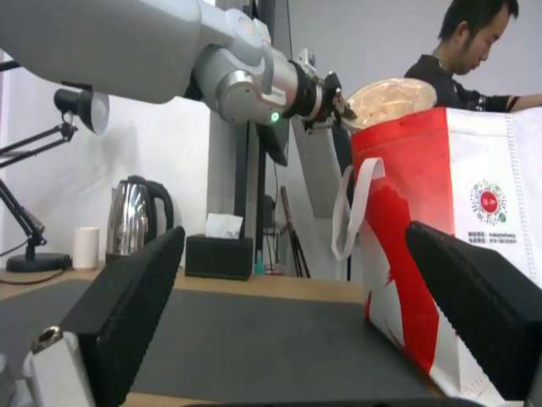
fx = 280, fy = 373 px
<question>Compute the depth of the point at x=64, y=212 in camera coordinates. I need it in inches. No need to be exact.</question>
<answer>Maybe 41 in.</answer>
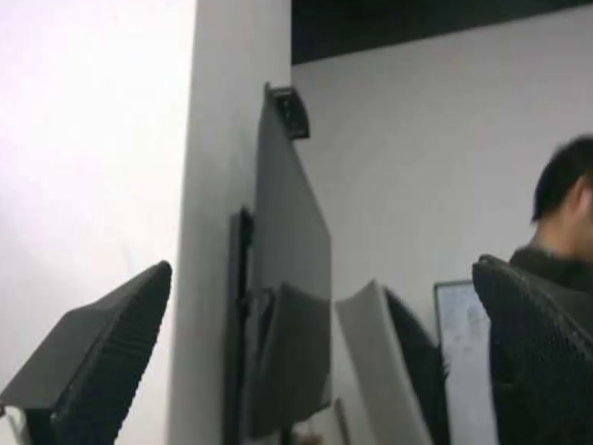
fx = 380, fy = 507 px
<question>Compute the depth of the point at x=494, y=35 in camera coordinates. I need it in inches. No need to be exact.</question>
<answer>Maybe 110 in.</answer>
